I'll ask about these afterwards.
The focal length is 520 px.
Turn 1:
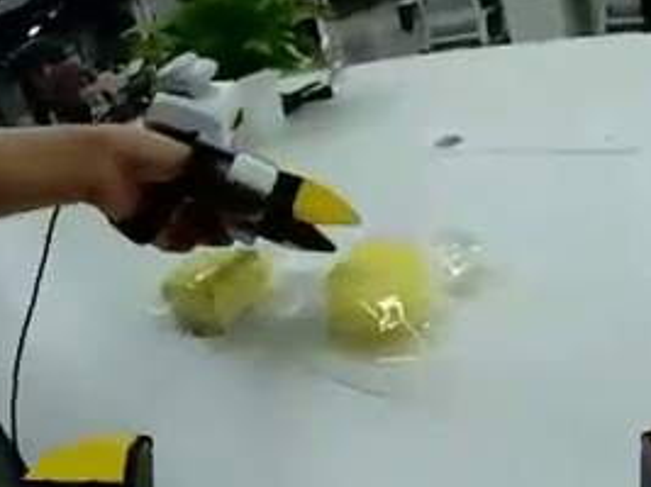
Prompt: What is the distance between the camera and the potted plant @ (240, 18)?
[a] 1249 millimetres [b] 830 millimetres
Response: b

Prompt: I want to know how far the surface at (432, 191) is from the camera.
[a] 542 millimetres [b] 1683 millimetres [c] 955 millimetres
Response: a

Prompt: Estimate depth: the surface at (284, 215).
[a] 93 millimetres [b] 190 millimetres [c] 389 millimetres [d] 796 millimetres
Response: c

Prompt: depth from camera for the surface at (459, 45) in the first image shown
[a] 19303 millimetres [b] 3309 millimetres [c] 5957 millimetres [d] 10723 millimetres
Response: b

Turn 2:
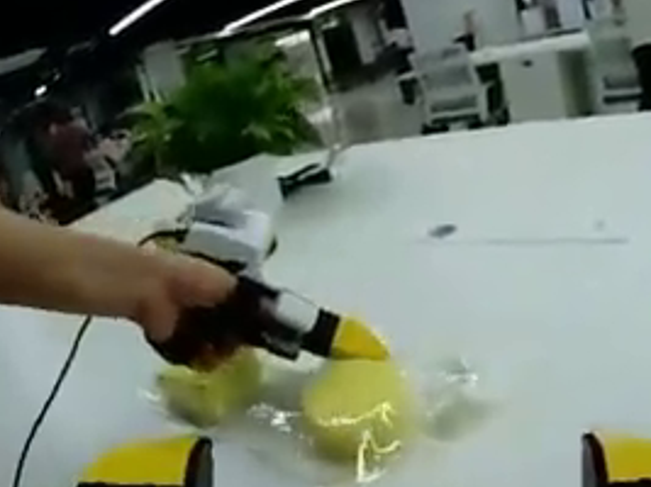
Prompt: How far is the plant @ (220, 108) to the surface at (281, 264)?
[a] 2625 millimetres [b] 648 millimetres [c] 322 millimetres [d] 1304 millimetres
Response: c

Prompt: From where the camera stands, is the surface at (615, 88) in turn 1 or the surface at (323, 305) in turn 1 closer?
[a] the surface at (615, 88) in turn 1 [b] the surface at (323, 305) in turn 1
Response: b

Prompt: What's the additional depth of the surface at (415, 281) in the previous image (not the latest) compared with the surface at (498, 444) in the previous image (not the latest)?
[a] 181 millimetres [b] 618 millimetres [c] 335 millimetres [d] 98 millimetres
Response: d

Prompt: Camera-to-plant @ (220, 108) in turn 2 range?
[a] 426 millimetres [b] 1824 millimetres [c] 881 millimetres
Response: c

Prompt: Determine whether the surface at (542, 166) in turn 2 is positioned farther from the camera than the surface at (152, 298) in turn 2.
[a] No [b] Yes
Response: b

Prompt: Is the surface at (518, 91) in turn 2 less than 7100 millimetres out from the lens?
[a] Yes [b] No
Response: a

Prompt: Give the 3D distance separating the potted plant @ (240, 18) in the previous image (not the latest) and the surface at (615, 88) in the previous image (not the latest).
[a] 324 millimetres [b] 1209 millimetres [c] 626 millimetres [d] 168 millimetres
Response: c

